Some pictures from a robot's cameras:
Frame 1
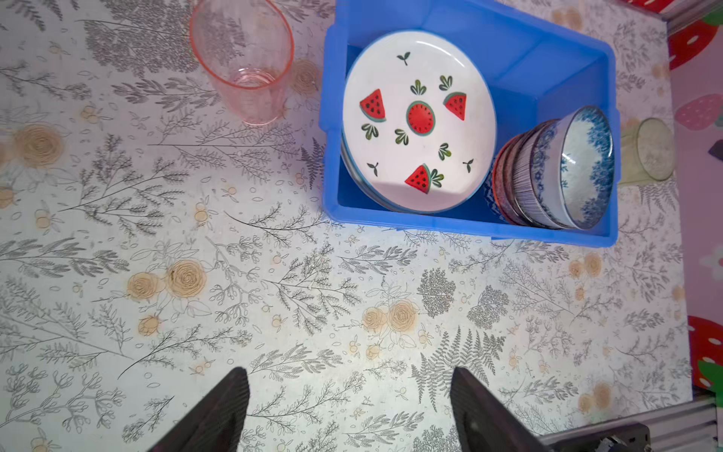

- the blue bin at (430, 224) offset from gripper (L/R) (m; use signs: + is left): -0.080
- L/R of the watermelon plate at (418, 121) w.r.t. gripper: right
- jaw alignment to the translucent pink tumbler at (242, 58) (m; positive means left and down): 0.125, -0.130
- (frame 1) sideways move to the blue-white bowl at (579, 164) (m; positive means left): -0.278
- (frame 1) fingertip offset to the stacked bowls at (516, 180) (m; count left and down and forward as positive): -0.189, -0.014, 0.217
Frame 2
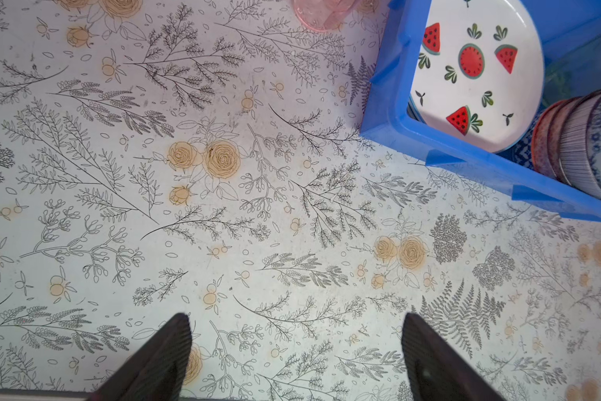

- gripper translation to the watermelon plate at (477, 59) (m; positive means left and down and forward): -0.232, -0.065, 0.296
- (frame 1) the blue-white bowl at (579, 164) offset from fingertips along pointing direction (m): 0.243
